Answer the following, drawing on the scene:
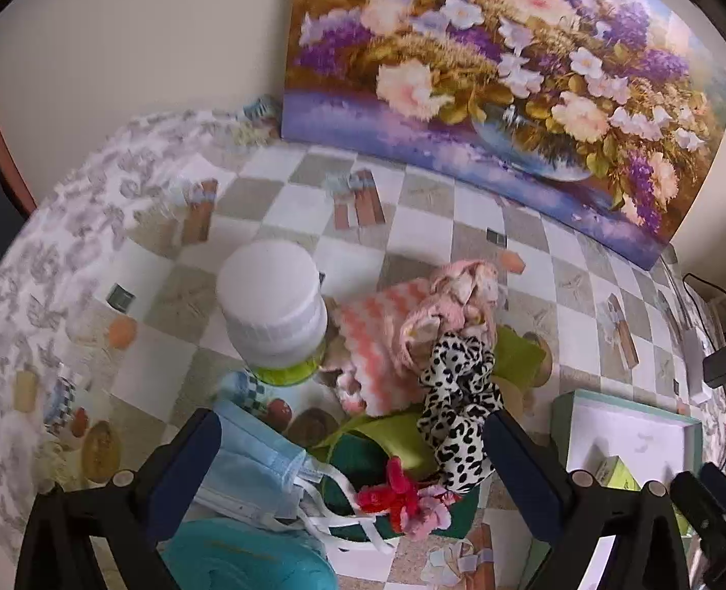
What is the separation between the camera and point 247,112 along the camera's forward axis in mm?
367

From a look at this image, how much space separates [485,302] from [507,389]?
67 mm

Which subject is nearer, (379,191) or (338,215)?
(338,215)

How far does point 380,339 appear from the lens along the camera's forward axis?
204 millimetres

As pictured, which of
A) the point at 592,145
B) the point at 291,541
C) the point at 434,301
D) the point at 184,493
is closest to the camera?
the point at 184,493

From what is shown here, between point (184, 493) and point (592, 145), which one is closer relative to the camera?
point (184, 493)

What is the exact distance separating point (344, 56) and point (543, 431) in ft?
1.419

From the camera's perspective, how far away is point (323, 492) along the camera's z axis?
153 millimetres

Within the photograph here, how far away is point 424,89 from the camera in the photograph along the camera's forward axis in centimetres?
29.9

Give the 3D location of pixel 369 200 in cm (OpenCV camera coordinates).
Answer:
(0.7, -10.1, 32.5)

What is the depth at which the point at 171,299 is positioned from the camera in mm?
239

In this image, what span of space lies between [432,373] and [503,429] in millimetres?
80

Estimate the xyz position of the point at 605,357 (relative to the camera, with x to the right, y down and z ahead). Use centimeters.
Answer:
(26.2, 6.0, 25.9)

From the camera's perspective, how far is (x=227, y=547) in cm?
9.1

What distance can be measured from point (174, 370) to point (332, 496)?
15.5cm

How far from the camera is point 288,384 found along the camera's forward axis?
197 mm

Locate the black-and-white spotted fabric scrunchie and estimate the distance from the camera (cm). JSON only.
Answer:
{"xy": [459, 406], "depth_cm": 15.9}

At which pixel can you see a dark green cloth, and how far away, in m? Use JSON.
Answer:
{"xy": [356, 462], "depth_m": 0.161}

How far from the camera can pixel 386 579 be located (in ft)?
0.491
